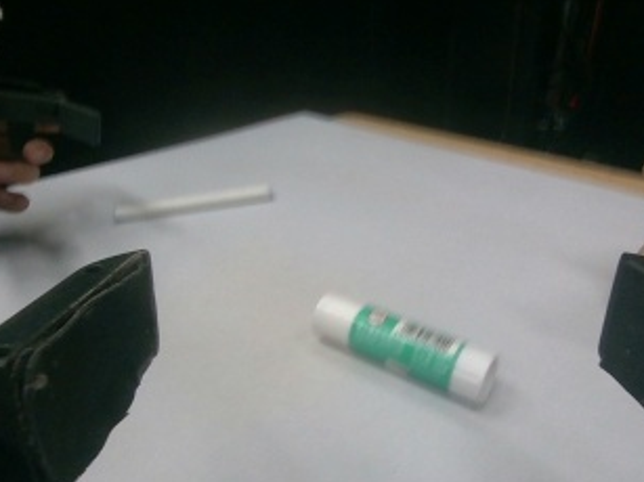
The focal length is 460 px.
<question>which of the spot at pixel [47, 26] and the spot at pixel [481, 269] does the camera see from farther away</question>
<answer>The spot at pixel [47, 26]</answer>
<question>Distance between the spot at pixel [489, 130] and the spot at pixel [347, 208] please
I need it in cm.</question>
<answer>133.1 cm</answer>
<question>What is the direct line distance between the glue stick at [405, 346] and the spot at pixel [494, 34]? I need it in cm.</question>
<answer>148.1 cm</answer>
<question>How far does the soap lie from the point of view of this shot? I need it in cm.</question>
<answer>Soap not found</answer>
